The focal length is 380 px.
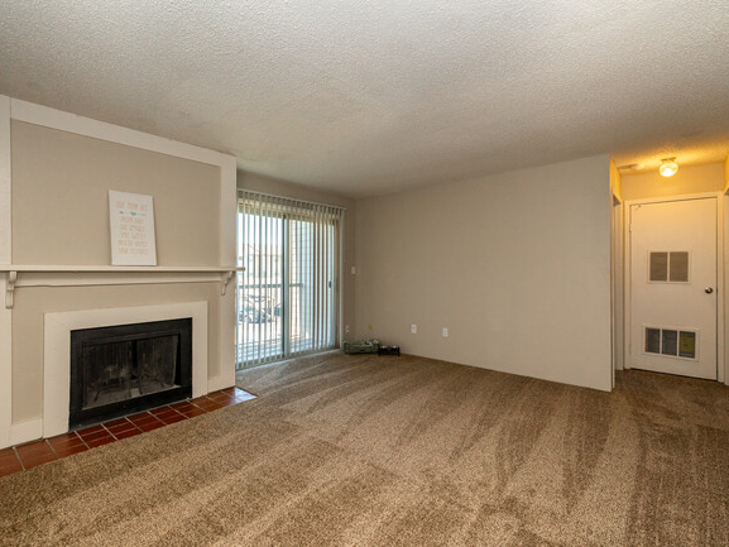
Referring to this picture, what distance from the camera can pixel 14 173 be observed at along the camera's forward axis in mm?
2597

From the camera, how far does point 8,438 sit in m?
2.57

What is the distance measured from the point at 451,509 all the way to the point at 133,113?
3269mm

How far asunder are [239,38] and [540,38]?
1468 mm

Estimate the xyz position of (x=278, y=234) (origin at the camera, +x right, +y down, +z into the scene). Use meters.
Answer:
(-1.08, -0.50, 4.80)

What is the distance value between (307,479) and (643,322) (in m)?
4.22

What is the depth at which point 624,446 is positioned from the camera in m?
2.46

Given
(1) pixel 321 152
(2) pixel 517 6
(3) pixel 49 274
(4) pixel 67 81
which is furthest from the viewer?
(1) pixel 321 152

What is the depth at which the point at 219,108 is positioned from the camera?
8.75 feet

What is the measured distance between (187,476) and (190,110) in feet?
7.86

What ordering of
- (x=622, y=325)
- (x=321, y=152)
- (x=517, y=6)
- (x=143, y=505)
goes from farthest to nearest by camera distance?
(x=622, y=325) > (x=321, y=152) > (x=143, y=505) > (x=517, y=6)

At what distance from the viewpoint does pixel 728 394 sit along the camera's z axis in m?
3.42

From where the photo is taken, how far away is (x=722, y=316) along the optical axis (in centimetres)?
381

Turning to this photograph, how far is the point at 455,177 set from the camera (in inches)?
177

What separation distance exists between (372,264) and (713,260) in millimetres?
4014

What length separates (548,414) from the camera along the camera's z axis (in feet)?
9.90

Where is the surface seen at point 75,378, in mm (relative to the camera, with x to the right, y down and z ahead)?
(-2124, 771, 2838)

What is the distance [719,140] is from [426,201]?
115 inches

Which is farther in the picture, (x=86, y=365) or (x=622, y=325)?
(x=622, y=325)

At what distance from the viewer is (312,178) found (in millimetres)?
4609

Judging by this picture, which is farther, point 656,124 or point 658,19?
point 656,124

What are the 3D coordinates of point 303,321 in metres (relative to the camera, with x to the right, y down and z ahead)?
(-0.82, 0.65, 5.13)

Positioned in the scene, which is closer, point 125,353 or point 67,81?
point 67,81
